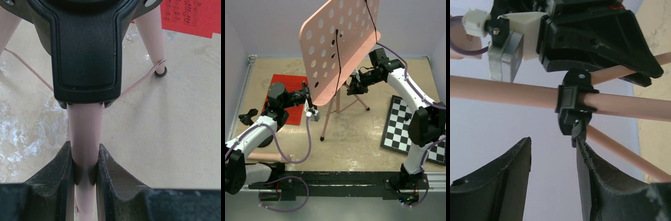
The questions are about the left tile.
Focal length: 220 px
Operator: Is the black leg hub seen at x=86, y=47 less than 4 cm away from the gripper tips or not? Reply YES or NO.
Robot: NO
